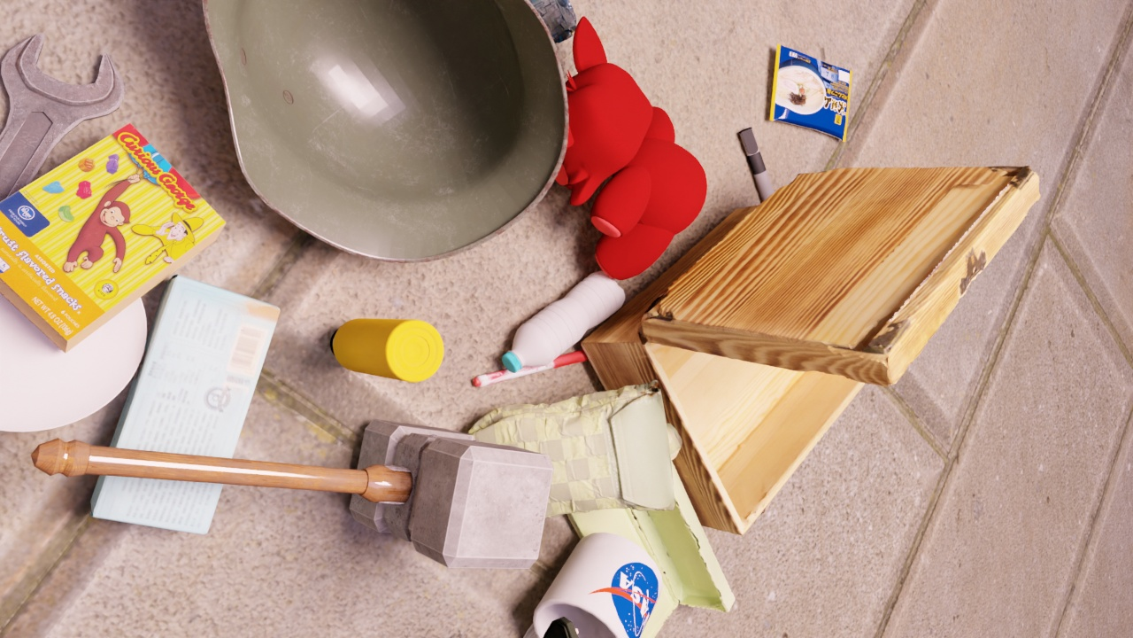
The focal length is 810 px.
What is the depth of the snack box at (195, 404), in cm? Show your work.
Edge pixels: (223, 289), (146, 525)
Actual span ≈ 17.7 cm
Span in the image = √((223 - 146)² + (525 - 289)²) = 248 px
Depth = focal length · actual span / span in the image = 810 · 17.7 / 248 = 57.8 cm
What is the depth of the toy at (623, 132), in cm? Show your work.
Edge pixels: (574, 31), (699, 214)
Actual span ≈ 20.2 cm
Span in the image = √((699 - 574)² + (214 - 31)²) = 222 px
Depth = focal length · actual span / span in the image = 810 · 20.2 / 222 = 73.7 cm
